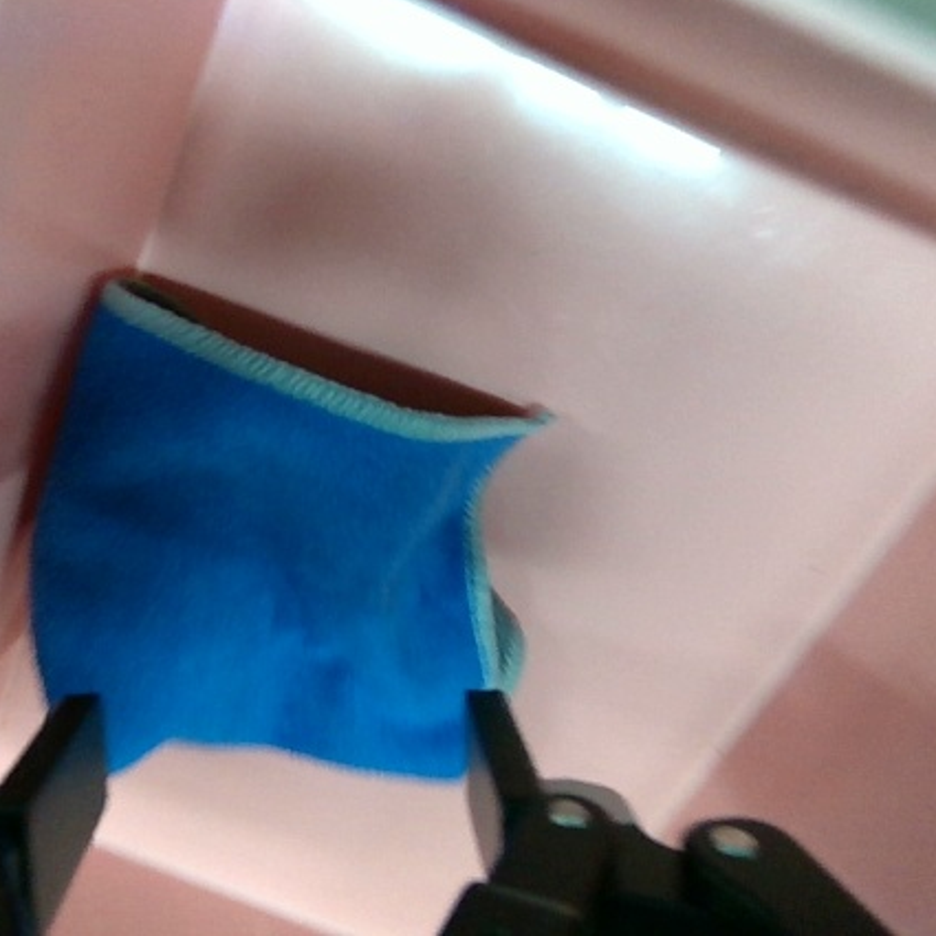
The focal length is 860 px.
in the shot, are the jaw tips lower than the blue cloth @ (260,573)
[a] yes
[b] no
a
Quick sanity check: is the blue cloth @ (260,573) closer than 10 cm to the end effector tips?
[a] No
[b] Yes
b
